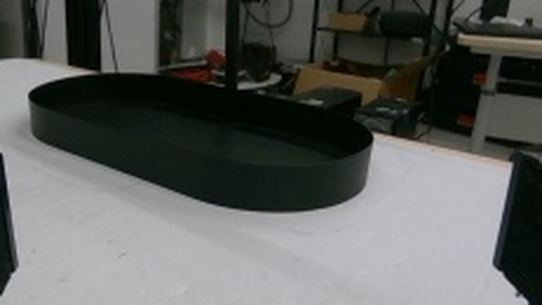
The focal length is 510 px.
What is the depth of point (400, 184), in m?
0.347
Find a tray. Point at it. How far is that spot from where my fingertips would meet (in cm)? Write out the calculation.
Where the fingertips would meet: pixel (239, 191), depth ≈ 11.2 cm
Tray: pixel (193, 120), depth ≈ 46.9 cm
Ahead = object depth − fingertip depth = 46.9 − 11.2 = 35.7 cm
Right of the fingertips ≈ -1.3 cm
Down from the fingertips ≈ -3.9 cm
Straight-line distance = √(ahead² + right² + down²) = √(35.7² + (-1.3)² + (-3.9)²) = 35.9 cm
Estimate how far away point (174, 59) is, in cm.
335.0
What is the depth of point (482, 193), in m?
0.333
